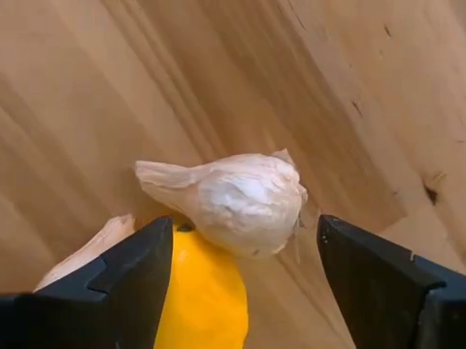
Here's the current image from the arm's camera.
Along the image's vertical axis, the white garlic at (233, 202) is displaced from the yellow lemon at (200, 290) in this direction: up.
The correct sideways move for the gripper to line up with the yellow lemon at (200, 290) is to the left.
